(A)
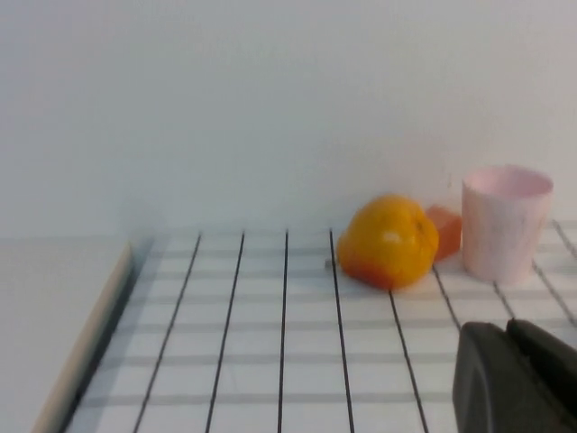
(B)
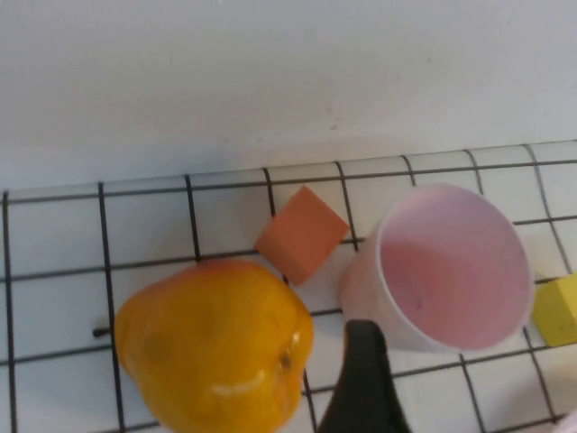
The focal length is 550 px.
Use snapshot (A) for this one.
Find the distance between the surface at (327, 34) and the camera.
51.5 cm
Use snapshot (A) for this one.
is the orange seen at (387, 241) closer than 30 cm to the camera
no
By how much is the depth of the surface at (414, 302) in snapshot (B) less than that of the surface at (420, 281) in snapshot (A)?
17.3 cm
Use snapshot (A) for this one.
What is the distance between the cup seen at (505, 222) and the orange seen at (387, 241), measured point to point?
10.5 cm
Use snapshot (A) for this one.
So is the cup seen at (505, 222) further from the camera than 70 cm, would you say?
no
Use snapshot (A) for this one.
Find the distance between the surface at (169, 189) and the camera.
59.9 cm
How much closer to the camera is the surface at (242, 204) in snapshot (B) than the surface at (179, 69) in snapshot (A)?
18.3 cm
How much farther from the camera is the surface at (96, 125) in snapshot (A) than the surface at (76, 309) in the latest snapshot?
25.3 cm
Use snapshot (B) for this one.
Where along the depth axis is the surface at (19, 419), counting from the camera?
28.4 cm
